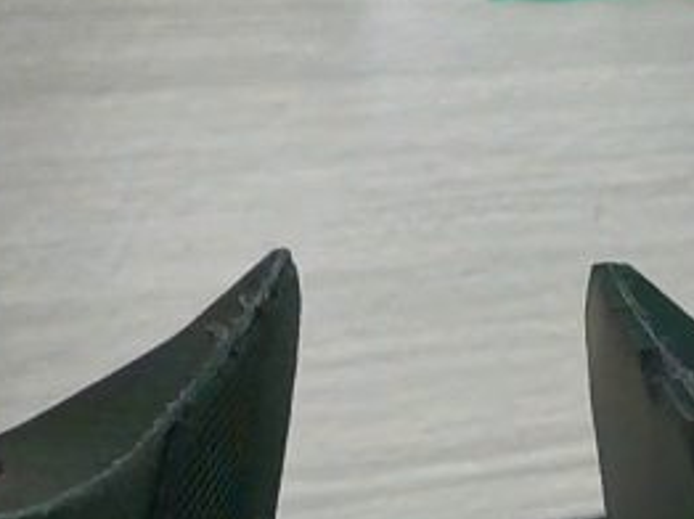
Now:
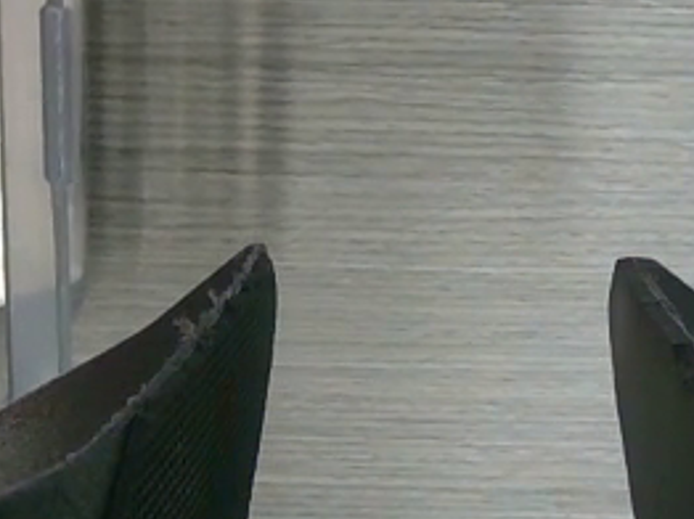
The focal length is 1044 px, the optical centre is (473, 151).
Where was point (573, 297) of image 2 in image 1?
[102, 316]
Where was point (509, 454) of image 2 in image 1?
hidden
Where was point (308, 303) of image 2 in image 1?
out of view
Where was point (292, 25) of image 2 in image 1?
out of view
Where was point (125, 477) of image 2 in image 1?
on the gripper
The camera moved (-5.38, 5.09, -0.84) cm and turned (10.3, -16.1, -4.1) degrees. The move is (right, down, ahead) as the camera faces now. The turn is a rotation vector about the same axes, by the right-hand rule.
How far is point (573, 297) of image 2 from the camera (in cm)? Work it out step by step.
Same point in image 1: (102, 316)
Lens distortion: small
With the camera's turn undone = (102, 316) rotated by (-10.3, 16.1, 4.1) degrees = (384, 484)
Disparity in x = 384 − 573 = -189 px
Pixels from centre = 384 − 473 = -89 px
Depth = (focal length × move right − pixels from centre × move ahead) ÷ disparity = (1044 × (-5.38) − (-89) × (-0.84)) ÷ (-189) = (-5616.72 − 74.76) ÷ (-189) = -5691.48 ÷ (-189) = 30.1 cm
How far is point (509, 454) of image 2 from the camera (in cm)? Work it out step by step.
Same point in image 1: hidden, so can't triangulate
Depth ≈ 30.7 cm
